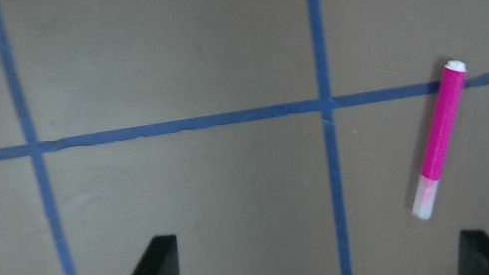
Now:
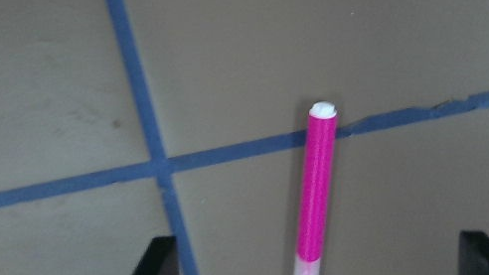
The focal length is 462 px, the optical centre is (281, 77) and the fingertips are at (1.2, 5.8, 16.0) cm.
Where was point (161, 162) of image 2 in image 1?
[326, 100]
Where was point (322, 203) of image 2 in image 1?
[447, 136]
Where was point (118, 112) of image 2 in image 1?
[300, 61]
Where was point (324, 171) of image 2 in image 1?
[452, 111]
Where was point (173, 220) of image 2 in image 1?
[329, 146]
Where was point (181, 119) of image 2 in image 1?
[346, 69]
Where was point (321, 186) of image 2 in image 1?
[448, 123]
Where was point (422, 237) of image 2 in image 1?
out of view
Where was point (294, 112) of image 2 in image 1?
[432, 67]
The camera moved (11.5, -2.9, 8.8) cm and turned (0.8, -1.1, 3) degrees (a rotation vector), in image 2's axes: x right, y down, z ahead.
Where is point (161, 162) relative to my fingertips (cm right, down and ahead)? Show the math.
In image 1: (326, 100)
Lens distortion: small
With the camera's turn undone = (326, 100) rotated by (-0.8, 1.1, -3) degrees = (336, 104)
Shift in x = 336 - 161 = 175 px
Pixels from centre = 336 - 281 = 55 px
Depth = (focal length × move right - pixels from centre × move ahead) / shift = (462 × 11.5 - 55 × 8.8) / 175 = (5313 - 484) / 175 = 4829 / 175 = 27.6 cm
Right of the camera = (x - centre x) × depth / focal length = (161 - 281) × 27.6 / 462 = -7.2 cm
Down from the camera = (y - centre y) × depth / focal length = (162 - 77) × 27.6 / 462 = 5.1 cm
From the fingertips = (right, down, depth) - fingertips = (-7.2, 5.1, 27.6) - (1.2, 5.8, 16.0) = (-8.4, -0.7, 11.6) cm
Would closing now pinch that exact spot? no
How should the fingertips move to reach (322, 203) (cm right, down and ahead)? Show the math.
In image 1: (447, 136)
Lens distortion: small
With the camera's turn undone = (447, 136) rotated by (-0.8, 1.1, -3) degrees = (460, 134)
Shift in x = 460 - 322 = 138 px
Pixels from centre = 460 - 281 = 179 px
Depth = (focal length × move right - pixels from centre × move ahead) / shift = (462 × 11.5 - 179 × 8.8) / 138 = (5313 - 1575.2) / 138 = 3737.8 / 138 = 27.1 cm
Right of the camera = (x - centre x) × depth / focal length = (322 - 281) × 27.1 / 462 = 2.4 cm
Down from the camera = (y - centre y) × depth / focal length = (203 - 77) × 27.1 / 462 = 7.4 cm
From the fingertips = (right, down, depth) - fingertips = (2.4, 7.4, 27.1) - (1.2, 5.8, 16.0) = (1.2, 1.6, 11.1) cm
Would closing now pinch that exact spot? no
